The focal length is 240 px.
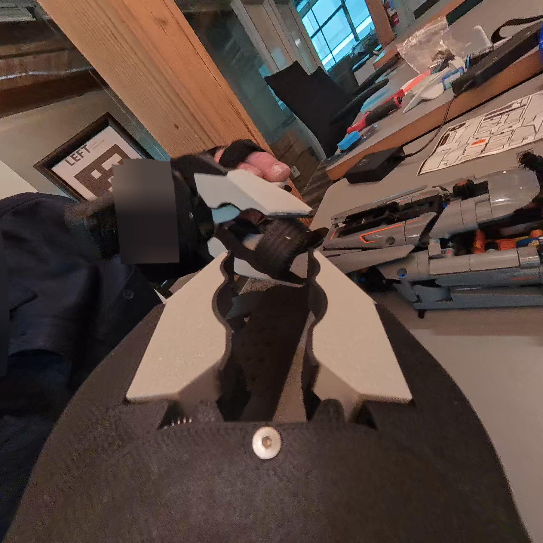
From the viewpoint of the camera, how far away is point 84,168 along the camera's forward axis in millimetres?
679

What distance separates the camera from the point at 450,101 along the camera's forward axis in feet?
1.37

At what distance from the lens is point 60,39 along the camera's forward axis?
8.333 feet

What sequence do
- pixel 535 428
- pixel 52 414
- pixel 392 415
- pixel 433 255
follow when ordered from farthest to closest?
1. pixel 52 414
2. pixel 433 255
3. pixel 535 428
4. pixel 392 415

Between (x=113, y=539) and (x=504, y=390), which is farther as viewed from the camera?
(x=504, y=390)

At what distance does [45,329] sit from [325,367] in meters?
0.33

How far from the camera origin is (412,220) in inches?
8.11

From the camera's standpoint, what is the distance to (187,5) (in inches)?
107.33

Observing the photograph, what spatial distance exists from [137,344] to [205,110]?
62.9 centimetres

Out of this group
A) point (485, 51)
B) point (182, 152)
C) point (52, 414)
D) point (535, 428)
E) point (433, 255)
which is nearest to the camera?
point (535, 428)

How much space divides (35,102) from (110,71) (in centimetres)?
320.3

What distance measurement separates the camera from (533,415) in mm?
133

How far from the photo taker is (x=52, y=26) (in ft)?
5.34

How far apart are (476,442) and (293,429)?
0.133ft

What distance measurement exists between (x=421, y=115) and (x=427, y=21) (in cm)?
126.3

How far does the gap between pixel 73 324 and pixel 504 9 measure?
127.2 cm

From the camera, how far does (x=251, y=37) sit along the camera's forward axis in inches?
135.29

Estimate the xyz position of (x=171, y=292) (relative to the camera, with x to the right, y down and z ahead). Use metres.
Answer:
(-0.869, 0.184, 2.087)

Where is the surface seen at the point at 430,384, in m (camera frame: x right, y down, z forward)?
(0.043, 0.030, 0.065)

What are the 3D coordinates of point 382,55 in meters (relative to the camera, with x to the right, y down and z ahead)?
(0.632, -1.227, 1.406)

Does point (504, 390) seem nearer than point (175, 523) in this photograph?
No

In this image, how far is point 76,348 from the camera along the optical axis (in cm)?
28.7

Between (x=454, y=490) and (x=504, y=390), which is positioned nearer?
(x=454, y=490)
